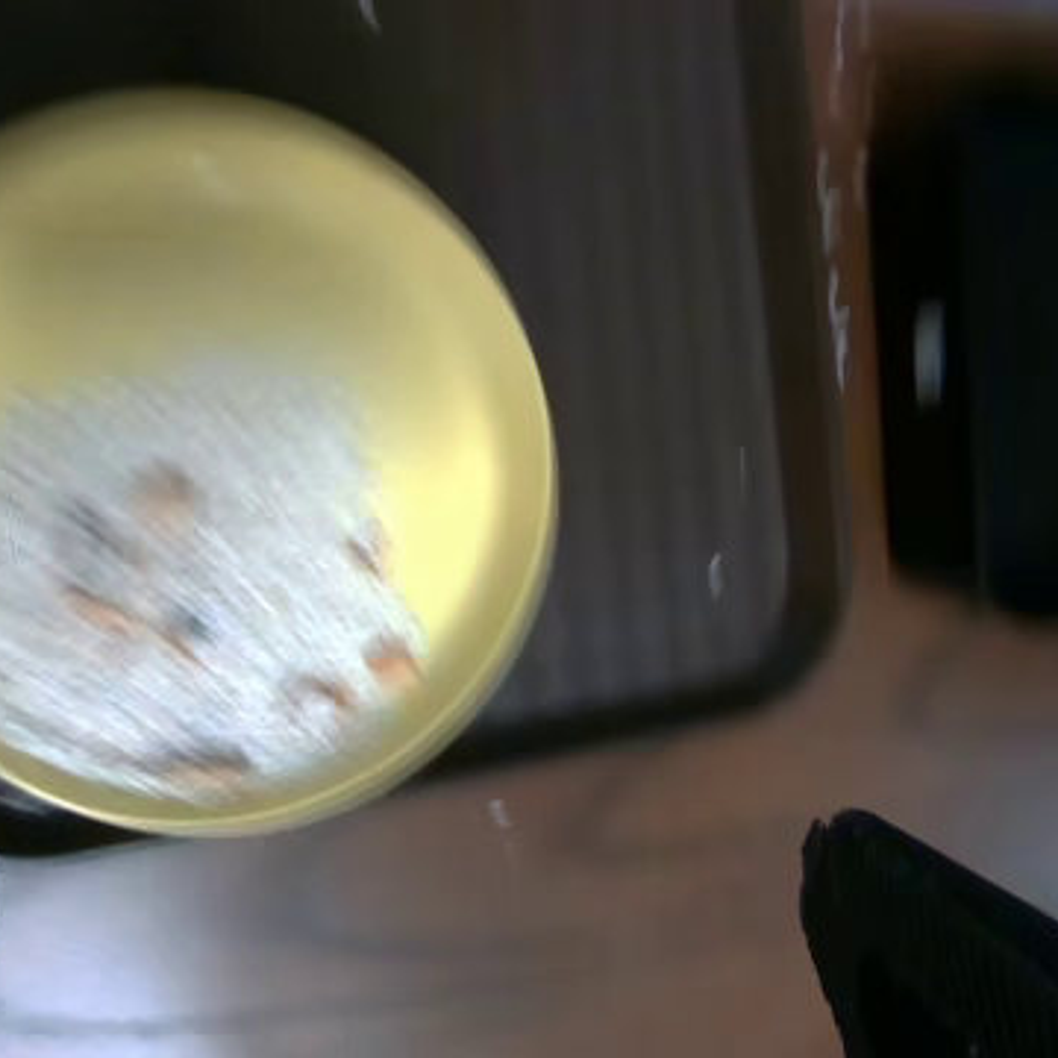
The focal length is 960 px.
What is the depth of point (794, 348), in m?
0.33
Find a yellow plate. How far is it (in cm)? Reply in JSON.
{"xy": [163, 224], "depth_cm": 25.4}
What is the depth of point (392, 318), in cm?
27.5
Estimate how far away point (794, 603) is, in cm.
32.6
